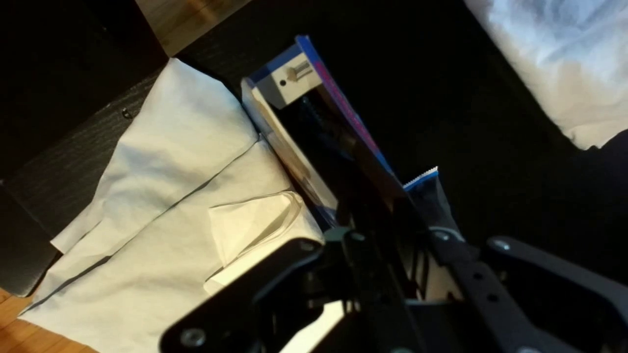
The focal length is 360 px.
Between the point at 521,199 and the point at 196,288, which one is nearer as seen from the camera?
the point at 196,288

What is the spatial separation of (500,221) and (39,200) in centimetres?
43.3

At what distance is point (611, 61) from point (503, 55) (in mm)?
91

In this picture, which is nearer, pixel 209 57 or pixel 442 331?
pixel 442 331

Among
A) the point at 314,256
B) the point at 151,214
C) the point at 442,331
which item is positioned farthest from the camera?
the point at 151,214

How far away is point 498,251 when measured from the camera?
4.61 inches

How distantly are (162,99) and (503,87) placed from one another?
12.18 inches

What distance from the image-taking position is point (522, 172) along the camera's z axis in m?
0.365

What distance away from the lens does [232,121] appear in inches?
11.85

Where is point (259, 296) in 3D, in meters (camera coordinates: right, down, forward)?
(-0.015, 0.032, 0.096)

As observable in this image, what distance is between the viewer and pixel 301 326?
0.386 feet

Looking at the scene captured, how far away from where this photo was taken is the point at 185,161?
29.9 centimetres

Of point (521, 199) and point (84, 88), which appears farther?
point (521, 199)

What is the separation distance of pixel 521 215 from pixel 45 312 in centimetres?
44.6

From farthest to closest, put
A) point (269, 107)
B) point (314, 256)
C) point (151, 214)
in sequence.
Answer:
1. point (151, 214)
2. point (269, 107)
3. point (314, 256)

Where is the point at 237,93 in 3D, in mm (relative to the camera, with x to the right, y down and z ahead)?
(-68, -74, 314)

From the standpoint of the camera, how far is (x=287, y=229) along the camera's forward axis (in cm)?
28.7

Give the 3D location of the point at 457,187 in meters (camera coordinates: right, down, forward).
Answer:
(0.141, 0.008, 0.359)

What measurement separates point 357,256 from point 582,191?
0.378 metres

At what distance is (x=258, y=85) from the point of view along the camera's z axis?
0.535 ft

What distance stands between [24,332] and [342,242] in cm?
141.9

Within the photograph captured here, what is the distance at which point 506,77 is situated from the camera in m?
0.343

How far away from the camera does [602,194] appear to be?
1.256 feet
